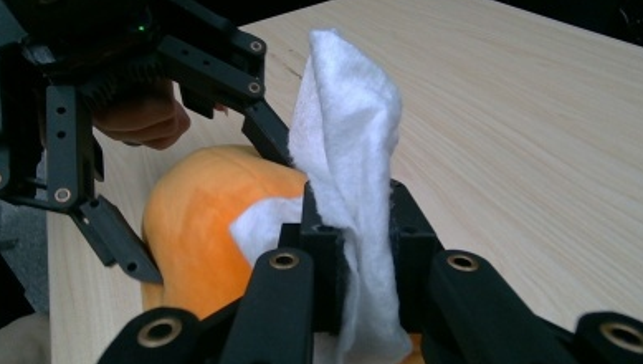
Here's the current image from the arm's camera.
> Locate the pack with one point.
I don't see any pack in this image.
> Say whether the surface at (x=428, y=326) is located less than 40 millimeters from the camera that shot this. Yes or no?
No
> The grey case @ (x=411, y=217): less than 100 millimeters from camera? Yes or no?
This image doesn't seem to have a grey case in it.
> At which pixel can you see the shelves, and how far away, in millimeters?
No shelves in view, so I can't say.
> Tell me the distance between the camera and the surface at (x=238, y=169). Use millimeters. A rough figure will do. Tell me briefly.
119 millimeters, roughly.
